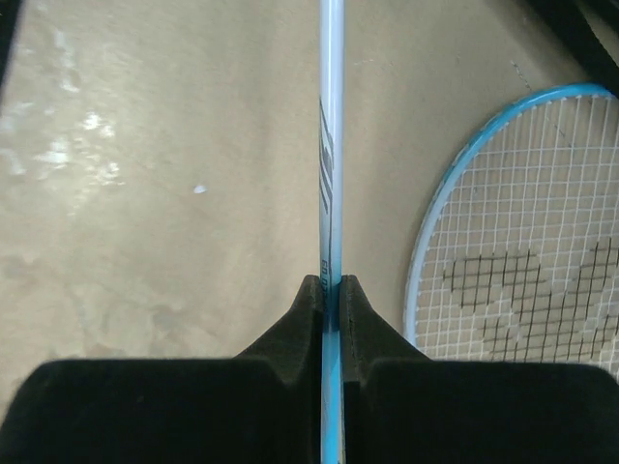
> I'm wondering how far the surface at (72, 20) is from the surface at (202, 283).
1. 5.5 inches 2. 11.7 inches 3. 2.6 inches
1. 5.5 inches
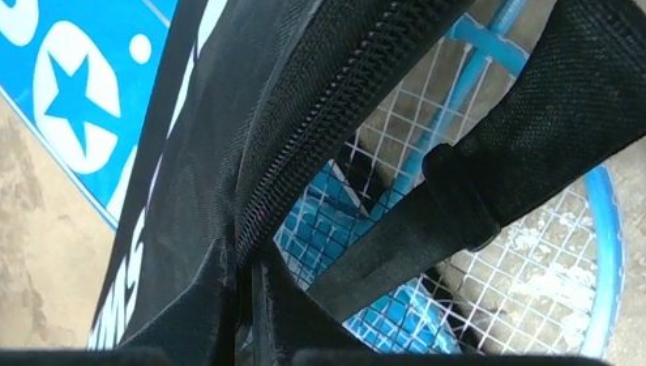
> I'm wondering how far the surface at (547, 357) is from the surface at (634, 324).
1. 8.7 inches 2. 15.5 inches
1. 8.7 inches
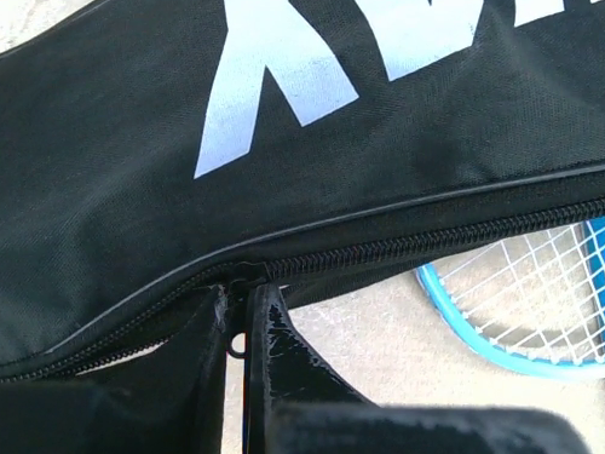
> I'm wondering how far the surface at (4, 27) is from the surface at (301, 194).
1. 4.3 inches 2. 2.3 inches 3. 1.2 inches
1. 4.3 inches
